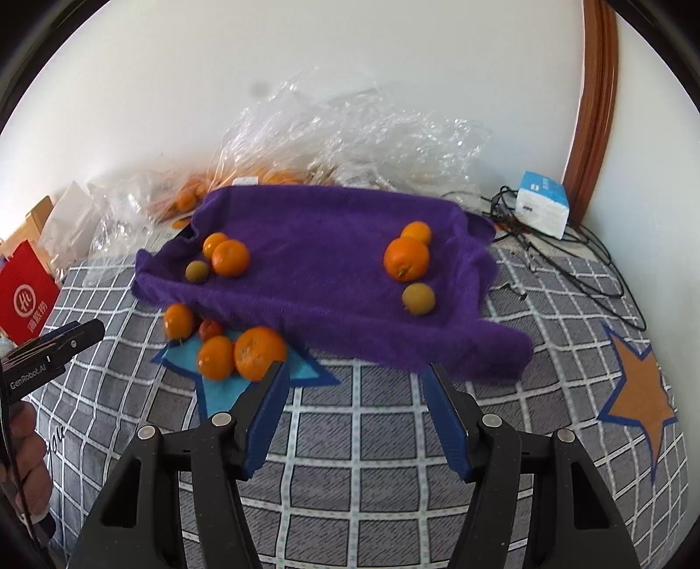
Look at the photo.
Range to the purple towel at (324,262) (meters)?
0.273
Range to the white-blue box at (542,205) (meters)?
0.312
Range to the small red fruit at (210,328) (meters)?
0.201
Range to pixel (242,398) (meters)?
0.083
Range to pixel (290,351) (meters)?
0.208
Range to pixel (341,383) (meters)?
0.190
